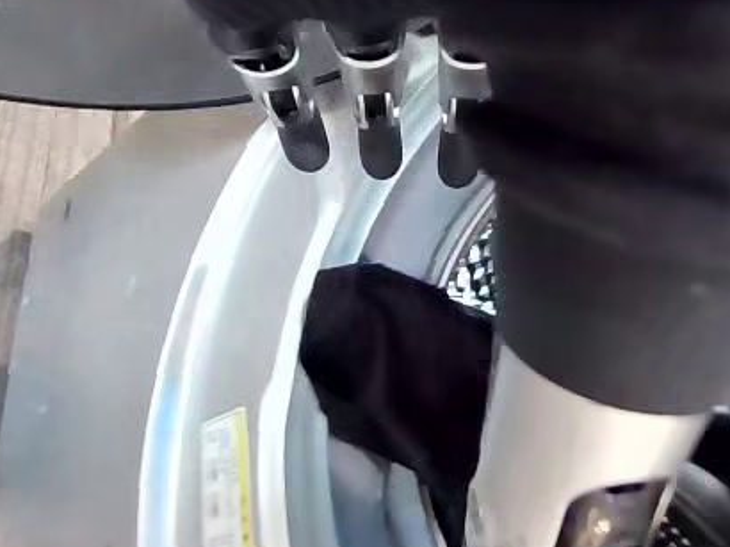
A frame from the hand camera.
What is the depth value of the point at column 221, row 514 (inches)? approx. 8.1 inches
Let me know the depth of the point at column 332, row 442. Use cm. approx. 20.0 centimeters
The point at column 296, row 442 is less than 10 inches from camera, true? yes
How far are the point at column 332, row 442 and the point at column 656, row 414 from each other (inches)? approx. 5.7 inches
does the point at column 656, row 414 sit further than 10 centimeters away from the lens no
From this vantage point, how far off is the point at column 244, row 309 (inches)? approx. 8.9 inches
